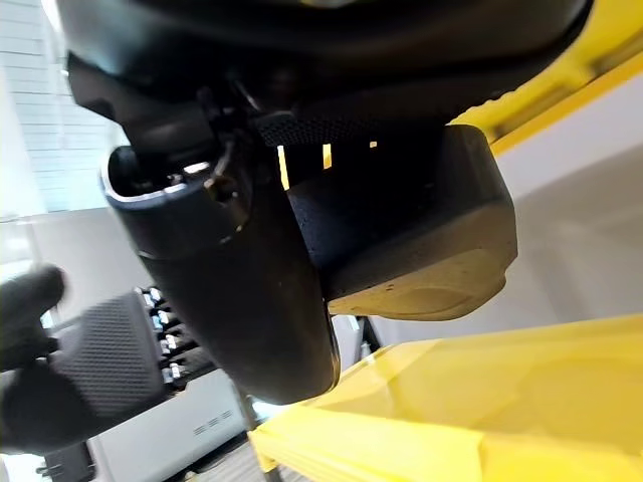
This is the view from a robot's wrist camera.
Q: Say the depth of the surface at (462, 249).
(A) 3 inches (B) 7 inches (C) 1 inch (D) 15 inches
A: (A) 3 inches
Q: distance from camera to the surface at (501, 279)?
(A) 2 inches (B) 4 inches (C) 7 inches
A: (B) 4 inches
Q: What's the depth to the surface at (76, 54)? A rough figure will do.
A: 2 inches
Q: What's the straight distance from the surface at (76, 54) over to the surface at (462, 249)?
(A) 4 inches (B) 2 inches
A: (A) 4 inches
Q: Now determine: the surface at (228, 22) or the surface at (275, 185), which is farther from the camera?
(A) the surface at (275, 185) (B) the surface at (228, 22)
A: (A) the surface at (275, 185)
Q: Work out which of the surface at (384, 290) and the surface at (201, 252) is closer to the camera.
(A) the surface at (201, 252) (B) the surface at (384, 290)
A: (A) the surface at (201, 252)
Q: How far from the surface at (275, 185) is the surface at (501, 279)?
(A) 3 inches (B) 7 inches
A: (A) 3 inches
